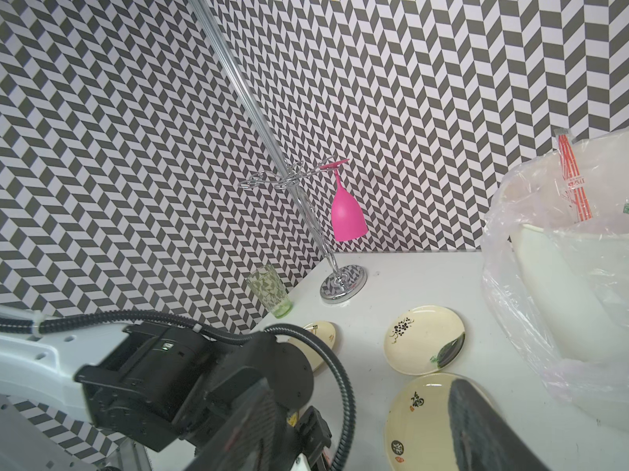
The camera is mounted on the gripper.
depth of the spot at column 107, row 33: 67.2 centimeters
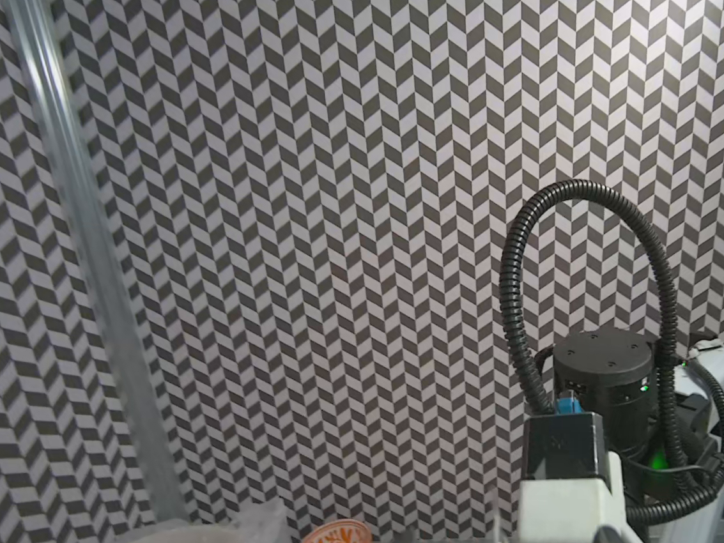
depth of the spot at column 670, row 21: 48.5 centimeters
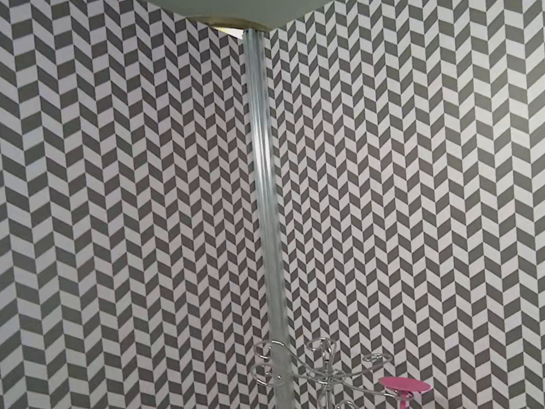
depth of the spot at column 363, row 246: 71.1 centimeters
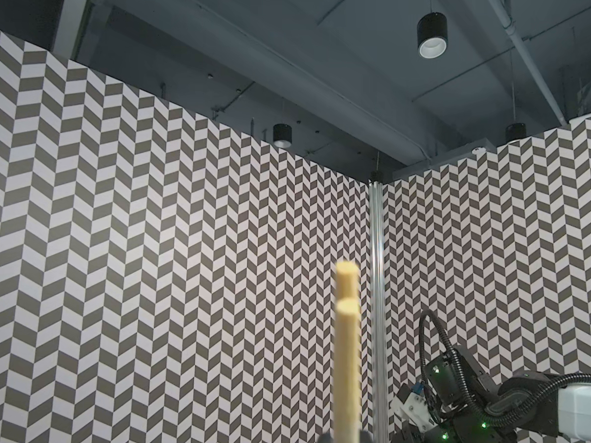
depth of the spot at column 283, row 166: 80.2 centimeters
